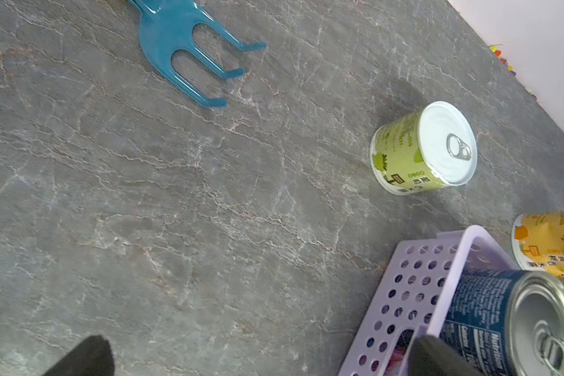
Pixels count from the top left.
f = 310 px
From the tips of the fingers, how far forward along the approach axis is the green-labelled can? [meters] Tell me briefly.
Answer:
0.192 m.
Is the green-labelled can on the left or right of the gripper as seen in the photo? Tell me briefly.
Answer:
Right, judging by the image.
